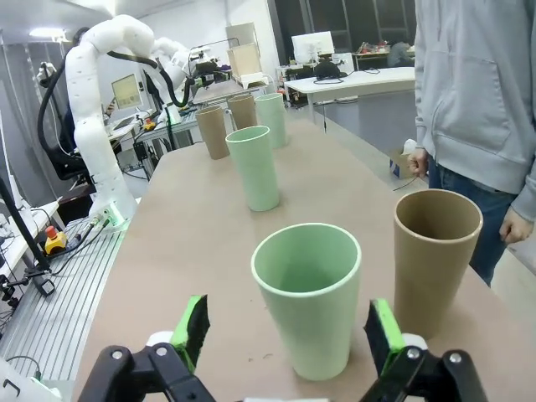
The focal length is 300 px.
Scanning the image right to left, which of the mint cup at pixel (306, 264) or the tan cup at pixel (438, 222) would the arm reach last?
The mint cup.

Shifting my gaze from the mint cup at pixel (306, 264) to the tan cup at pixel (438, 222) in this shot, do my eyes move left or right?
Right.

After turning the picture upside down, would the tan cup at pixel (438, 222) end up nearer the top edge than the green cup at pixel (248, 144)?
Yes.

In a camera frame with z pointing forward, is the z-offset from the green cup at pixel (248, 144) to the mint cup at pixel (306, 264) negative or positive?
Negative.

